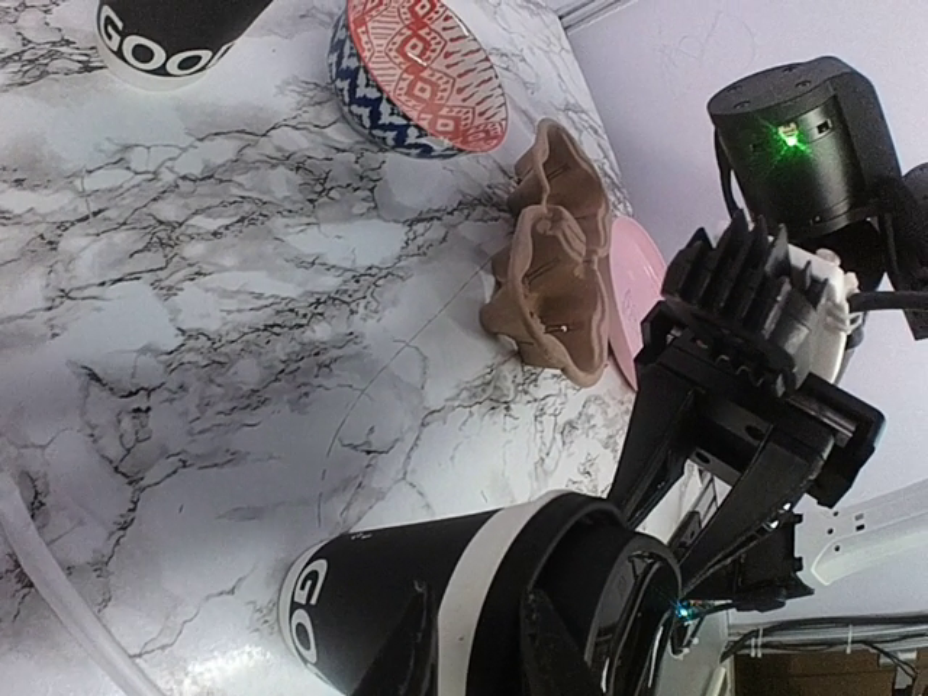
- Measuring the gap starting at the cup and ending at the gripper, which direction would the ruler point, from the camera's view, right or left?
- Right
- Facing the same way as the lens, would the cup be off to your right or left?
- Left
